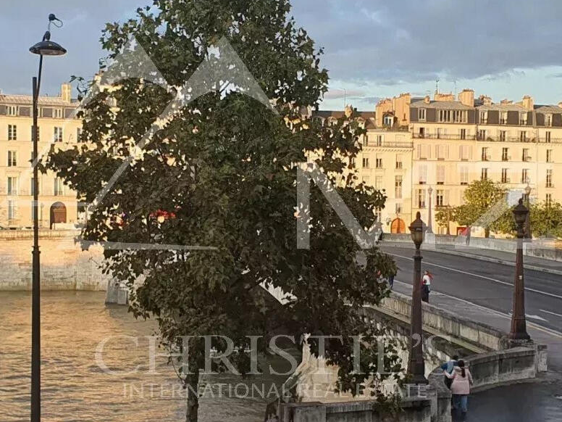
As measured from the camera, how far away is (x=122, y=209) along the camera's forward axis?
12138mm

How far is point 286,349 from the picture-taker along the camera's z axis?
4458 cm

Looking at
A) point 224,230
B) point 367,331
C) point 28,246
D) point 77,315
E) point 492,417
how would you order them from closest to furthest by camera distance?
1. point 224,230
2. point 367,331
3. point 492,417
4. point 77,315
5. point 28,246

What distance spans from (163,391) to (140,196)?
2741 cm

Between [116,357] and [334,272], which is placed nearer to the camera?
[334,272]

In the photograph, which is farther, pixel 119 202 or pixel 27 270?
pixel 27 270

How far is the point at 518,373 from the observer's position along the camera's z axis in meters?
23.1

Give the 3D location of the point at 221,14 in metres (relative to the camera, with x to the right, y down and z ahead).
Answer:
(-0.80, -2.62, 11.75)

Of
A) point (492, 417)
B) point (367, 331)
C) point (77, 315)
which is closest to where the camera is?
point (367, 331)

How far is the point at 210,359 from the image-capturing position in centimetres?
1205

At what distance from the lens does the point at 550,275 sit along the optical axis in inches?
2104

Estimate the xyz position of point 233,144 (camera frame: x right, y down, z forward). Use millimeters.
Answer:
(-636, -888, 11745)

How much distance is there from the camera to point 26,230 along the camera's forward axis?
76943 mm

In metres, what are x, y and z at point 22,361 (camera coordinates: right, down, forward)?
(-12.84, 7.45, 43.36)

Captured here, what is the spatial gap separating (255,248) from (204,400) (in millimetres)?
24852

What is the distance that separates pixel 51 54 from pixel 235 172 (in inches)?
112

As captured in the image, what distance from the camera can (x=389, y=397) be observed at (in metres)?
15.7

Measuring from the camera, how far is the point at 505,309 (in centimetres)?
3843

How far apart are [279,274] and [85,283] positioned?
68078 millimetres

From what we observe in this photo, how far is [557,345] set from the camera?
28.9m

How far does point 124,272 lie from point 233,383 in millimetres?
28722

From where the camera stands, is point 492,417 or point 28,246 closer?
point 492,417

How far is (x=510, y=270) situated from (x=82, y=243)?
4629cm
